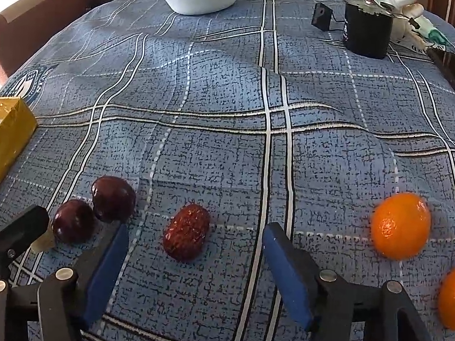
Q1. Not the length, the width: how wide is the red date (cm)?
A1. 2.1

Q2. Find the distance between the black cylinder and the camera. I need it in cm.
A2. 17.5

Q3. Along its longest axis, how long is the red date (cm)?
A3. 3.2

